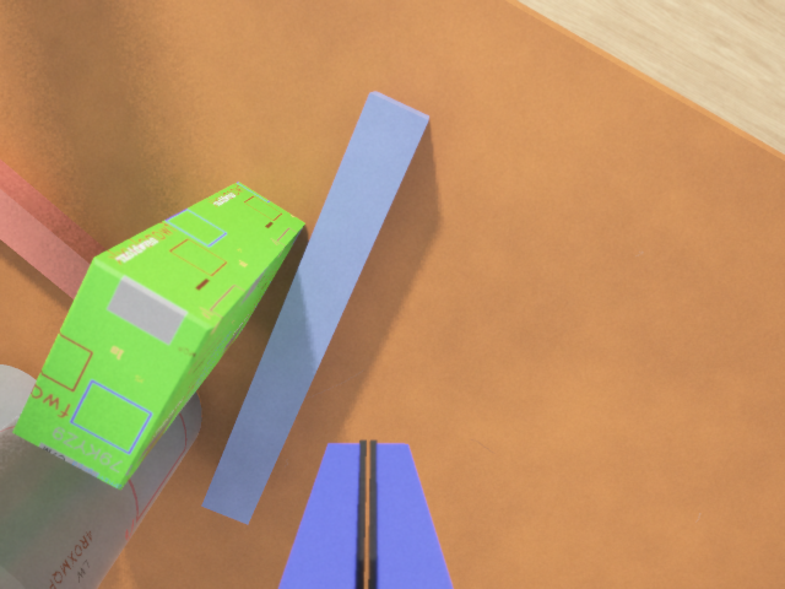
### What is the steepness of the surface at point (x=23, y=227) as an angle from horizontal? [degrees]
0 deg.

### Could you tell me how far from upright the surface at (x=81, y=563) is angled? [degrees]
0 deg.

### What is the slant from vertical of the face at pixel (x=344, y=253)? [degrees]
90 deg.

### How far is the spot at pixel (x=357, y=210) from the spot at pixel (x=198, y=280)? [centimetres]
7 cm.

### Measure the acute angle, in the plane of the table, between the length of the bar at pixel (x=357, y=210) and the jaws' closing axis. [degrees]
68 deg.

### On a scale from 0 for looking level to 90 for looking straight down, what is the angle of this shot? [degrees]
70 deg.

